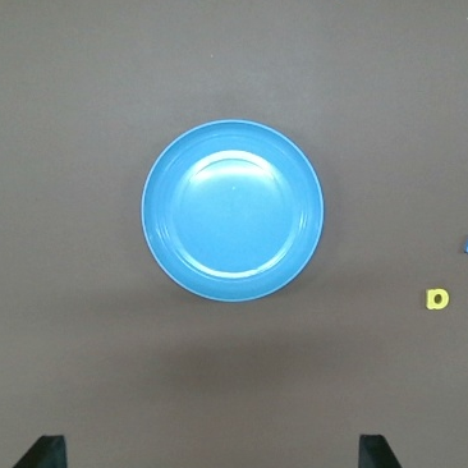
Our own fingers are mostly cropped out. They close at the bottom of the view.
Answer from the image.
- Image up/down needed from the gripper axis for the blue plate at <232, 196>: up
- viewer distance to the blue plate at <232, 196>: 553 millimetres
